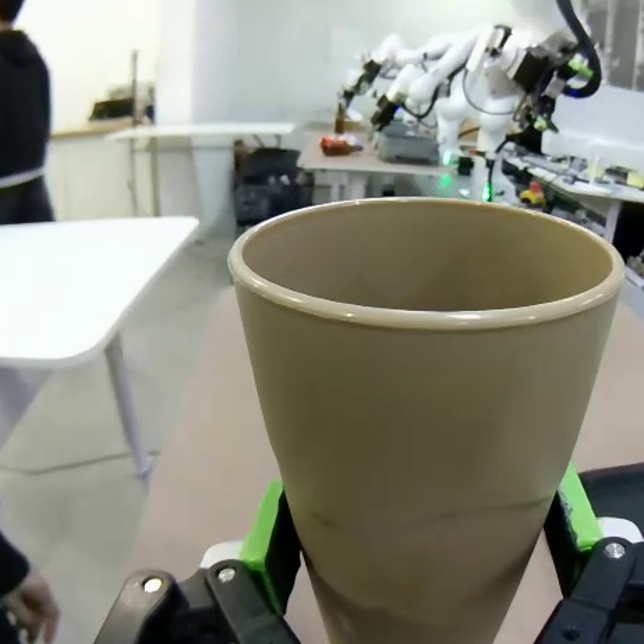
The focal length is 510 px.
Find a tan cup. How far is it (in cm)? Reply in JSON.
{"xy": [425, 333], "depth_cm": 6.6}
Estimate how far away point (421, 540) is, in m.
0.087
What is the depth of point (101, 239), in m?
0.871
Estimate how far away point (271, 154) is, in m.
2.852
